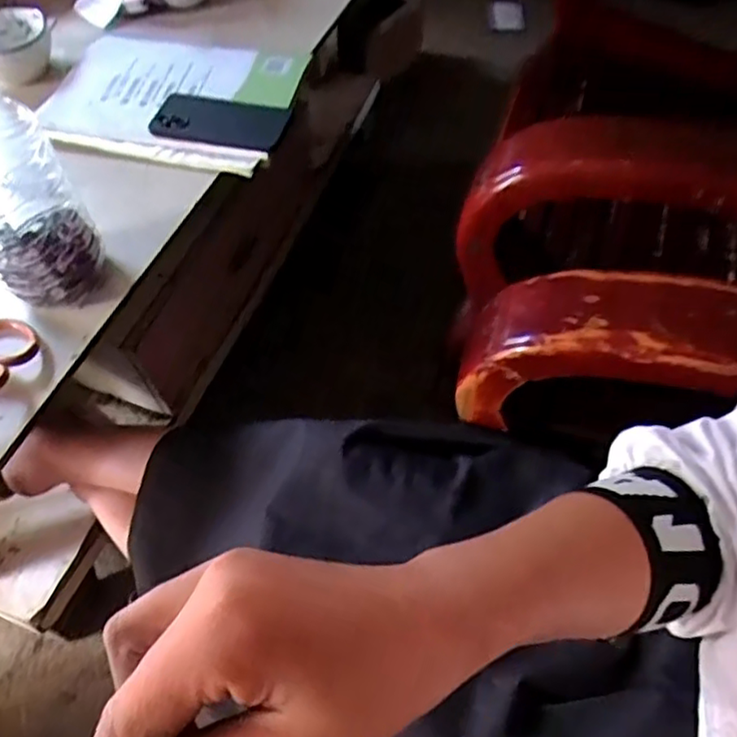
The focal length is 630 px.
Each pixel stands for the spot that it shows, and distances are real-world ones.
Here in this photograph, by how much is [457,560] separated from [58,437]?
0.591 meters

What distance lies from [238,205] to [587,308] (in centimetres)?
79.8

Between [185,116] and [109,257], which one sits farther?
[185,116]

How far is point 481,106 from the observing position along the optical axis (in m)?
1.118

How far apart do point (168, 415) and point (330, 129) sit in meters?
0.669

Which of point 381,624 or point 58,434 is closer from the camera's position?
point 381,624

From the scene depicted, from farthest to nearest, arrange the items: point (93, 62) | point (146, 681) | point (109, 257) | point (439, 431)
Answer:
1. point (93, 62)
2. point (109, 257)
3. point (439, 431)
4. point (146, 681)

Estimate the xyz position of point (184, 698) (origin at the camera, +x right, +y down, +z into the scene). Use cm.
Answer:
(-5.4, 9.7, 18.6)

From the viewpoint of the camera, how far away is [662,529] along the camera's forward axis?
0.301 m

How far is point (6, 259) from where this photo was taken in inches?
22.79

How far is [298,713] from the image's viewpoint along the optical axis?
0.195m

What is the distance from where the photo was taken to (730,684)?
0.301 meters

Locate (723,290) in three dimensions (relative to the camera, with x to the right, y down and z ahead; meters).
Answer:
(0.247, -0.055, 0.441)

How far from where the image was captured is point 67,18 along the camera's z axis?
3.133 ft

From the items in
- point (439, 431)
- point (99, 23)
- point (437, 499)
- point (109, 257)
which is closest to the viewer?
point (437, 499)

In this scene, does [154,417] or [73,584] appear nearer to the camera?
[73,584]

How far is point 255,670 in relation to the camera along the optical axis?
0.186 m

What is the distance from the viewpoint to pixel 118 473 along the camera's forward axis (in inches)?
27.49

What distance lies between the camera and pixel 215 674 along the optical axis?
7.27 inches

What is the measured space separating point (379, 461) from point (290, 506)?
84mm

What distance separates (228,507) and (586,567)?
0.347 metres

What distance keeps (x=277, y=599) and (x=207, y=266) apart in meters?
0.928

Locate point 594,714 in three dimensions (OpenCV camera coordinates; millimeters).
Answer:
(148, 227, 415)
